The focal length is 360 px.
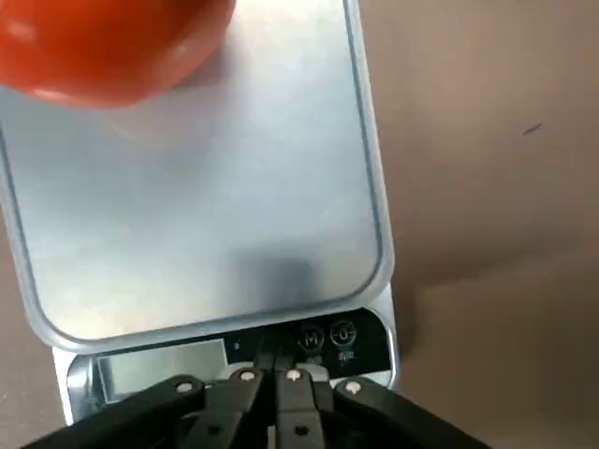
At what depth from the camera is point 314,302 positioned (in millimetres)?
145

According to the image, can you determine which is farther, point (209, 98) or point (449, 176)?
point (449, 176)

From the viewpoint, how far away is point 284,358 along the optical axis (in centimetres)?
12.3

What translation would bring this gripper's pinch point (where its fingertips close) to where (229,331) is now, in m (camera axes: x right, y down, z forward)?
(-0.023, -0.006, 0.003)

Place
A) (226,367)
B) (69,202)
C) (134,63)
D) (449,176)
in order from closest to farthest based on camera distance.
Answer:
1. (134,63)
2. (69,202)
3. (226,367)
4. (449,176)

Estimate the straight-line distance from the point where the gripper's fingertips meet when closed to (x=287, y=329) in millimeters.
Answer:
8

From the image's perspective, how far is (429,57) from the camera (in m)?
0.181

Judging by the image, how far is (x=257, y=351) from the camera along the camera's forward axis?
12.9cm

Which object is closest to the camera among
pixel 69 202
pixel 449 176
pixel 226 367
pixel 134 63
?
pixel 134 63

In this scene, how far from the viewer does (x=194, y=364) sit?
159 mm

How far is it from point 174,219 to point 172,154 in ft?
0.081

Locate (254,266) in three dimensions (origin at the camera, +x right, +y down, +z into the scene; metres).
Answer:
(-0.018, 0.014, 0.143)

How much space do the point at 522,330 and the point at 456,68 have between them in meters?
0.141

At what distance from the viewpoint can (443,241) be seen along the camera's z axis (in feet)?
0.612

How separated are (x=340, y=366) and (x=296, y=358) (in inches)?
1.92

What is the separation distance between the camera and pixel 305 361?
161 mm

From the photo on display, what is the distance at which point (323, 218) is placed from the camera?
0.143m

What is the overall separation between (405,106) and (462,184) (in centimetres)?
5.0

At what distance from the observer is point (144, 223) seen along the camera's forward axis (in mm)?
139

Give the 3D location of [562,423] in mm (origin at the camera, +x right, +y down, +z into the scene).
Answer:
(141, 105, 195)

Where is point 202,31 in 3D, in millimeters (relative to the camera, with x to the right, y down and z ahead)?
(-28, -57, 103)

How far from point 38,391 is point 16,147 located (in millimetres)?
119

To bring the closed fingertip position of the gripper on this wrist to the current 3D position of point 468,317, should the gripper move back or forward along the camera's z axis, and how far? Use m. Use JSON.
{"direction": "forward", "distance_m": 0.033}

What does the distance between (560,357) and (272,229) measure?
173 millimetres

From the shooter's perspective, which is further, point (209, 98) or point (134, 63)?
point (209, 98)

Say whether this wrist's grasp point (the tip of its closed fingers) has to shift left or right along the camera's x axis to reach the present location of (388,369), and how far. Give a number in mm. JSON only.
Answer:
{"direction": "right", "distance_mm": 48}
